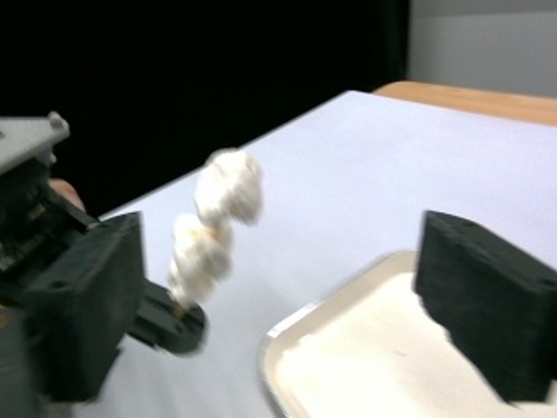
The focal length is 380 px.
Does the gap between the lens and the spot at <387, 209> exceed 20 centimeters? yes
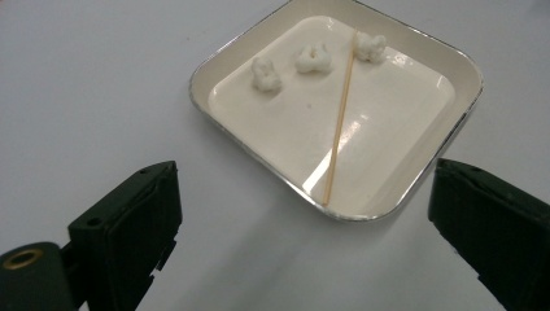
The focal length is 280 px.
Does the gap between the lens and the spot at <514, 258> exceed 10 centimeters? no
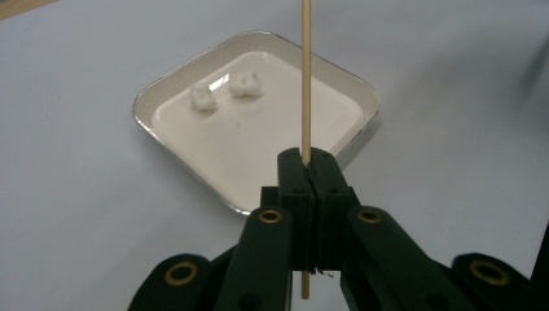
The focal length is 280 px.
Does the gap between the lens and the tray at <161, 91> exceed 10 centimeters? yes
